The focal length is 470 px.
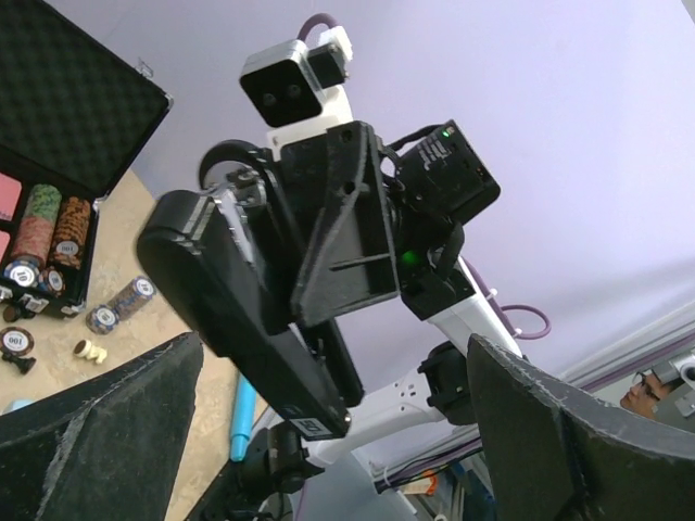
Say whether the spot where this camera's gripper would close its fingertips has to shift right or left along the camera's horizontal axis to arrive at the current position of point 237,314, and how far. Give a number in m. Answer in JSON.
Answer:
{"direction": "left", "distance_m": 0.036}

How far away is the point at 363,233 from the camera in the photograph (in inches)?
10.28

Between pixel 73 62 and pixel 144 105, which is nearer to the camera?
pixel 73 62

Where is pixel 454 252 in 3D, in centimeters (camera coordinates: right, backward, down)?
(8.7, -37.7, -0.6)

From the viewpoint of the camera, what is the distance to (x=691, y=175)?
756 millimetres

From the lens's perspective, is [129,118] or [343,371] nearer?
[343,371]

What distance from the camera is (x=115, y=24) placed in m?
0.868

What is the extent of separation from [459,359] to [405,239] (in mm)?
268

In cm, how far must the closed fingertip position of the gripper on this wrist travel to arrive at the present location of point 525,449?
6.8

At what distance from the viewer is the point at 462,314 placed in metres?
0.454

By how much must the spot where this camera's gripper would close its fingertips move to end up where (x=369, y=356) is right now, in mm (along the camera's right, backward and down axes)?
(50, -794, 169)

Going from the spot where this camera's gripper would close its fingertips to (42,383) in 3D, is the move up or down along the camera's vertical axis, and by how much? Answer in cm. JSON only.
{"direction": "down", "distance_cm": 12.4}

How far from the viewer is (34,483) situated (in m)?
0.070

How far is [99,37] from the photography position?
87.2 cm

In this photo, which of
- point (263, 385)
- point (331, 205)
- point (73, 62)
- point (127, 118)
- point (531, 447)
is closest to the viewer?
point (531, 447)

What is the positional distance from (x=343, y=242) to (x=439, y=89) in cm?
64.5

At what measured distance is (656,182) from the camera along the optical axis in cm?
76.9

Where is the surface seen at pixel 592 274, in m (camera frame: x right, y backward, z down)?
(0.440, -0.823, 0.025)

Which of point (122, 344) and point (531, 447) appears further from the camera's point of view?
point (122, 344)

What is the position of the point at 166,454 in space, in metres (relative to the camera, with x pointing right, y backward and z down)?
(-0.046, -0.119, 0.050)

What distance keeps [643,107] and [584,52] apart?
0.132 m

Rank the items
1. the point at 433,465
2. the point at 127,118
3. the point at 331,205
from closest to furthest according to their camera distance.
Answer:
the point at 331,205, the point at 127,118, the point at 433,465

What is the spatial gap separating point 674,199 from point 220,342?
0.851 metres

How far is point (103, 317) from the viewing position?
26.30 inches

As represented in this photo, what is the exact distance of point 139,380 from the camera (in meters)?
0.104

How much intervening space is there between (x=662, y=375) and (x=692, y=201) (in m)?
0.298

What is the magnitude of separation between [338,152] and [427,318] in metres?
0.217
